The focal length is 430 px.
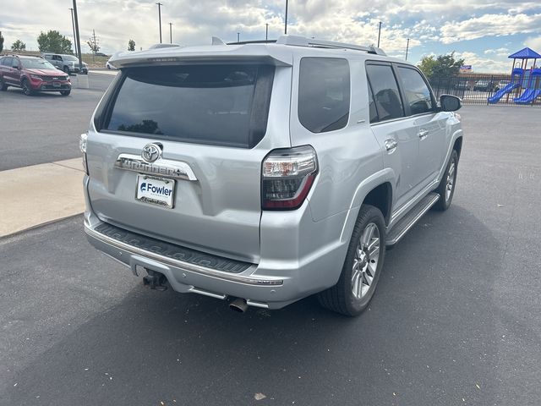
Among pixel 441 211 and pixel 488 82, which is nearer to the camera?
pixel 441 211

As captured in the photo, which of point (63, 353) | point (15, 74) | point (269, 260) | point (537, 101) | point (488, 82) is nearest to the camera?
point (269, 260)

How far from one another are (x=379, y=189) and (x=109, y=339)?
230 cm

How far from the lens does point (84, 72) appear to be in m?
36.4

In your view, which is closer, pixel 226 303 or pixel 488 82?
pixel 226 303

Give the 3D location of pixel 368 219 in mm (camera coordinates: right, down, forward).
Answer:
(698, 118, 3064)

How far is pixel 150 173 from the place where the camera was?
2.66 m

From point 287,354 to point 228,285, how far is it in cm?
76

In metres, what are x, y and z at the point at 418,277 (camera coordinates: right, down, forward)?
(1.35, 0.68, 3.93)

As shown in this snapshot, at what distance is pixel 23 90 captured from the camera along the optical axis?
2164 centimetres

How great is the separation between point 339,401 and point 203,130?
1762mm

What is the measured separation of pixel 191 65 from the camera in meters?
2.70

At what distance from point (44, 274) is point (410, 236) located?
3.81 m

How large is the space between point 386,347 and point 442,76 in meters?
39.0

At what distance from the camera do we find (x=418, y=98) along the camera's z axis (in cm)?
457

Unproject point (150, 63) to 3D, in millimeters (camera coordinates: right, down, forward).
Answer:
(-808, -938, 2875)

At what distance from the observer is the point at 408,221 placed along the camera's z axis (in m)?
4.23

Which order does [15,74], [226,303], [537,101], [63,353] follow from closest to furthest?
[63,353] → [226,303] → [15,74] → [537,101]

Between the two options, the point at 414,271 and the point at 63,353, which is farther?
the point at 414,271

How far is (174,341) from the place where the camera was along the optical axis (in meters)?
2.96

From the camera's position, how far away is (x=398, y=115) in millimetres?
3885

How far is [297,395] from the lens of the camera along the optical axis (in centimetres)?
249

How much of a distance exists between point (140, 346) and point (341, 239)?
5.02 ft
